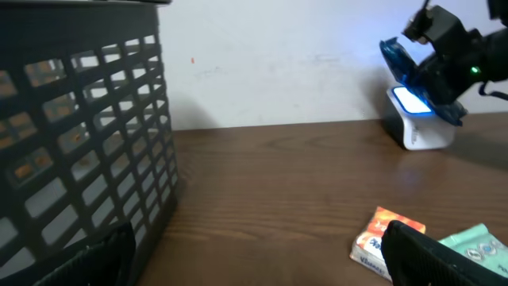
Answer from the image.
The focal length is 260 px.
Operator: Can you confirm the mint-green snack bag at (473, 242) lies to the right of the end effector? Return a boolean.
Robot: True
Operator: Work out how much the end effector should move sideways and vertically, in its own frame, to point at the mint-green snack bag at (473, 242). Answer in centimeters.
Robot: Right 23.3 cm, then down 14.2 cm
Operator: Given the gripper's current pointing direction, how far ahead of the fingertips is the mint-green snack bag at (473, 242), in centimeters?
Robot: About 12.8 cm
